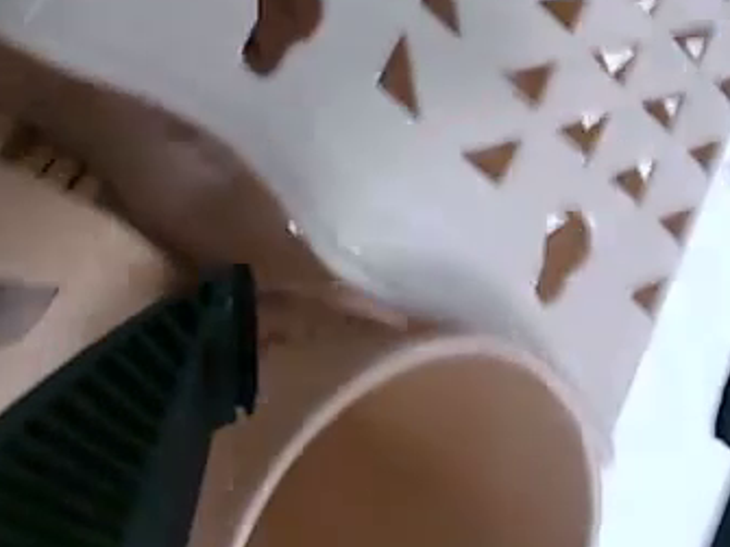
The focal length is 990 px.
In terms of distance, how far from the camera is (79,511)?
0.092 m

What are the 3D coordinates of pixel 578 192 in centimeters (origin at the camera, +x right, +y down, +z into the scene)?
(4.4, -1.7, 20.8)

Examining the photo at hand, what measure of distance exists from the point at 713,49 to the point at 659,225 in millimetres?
45

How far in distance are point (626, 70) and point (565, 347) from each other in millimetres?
62

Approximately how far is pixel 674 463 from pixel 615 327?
0.388 ft

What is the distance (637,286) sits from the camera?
22.0 cm

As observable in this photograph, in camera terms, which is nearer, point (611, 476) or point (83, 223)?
point (83, 223)

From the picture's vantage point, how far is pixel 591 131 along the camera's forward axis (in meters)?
0.211

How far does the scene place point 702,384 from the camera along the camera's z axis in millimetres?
321

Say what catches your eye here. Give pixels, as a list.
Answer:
- paper cup [402,524]

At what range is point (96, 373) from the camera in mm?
110

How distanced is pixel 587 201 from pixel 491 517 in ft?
0.218

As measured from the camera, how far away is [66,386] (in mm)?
107

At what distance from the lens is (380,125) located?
178 mm

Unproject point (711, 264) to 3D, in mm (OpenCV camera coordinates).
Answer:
(107, -3, 319)

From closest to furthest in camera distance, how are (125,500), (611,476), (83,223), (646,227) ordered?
1. (125,500)
2. (83,223)
3. (646,227)
4. (611,476)

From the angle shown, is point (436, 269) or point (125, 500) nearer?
point (125, 500)

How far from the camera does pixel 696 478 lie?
1.055ft
